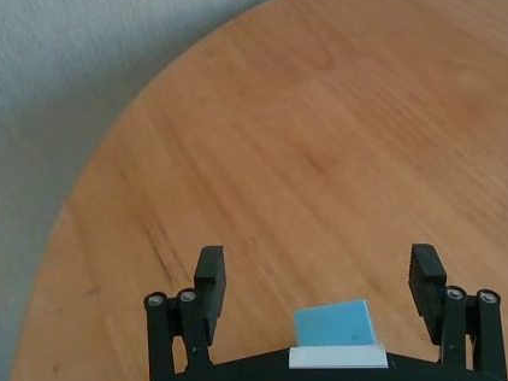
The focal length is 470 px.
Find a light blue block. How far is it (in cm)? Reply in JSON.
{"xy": [340, 323], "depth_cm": 18.7}
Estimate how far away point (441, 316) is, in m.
0.136
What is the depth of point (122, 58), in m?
0.438
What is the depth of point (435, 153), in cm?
28.3
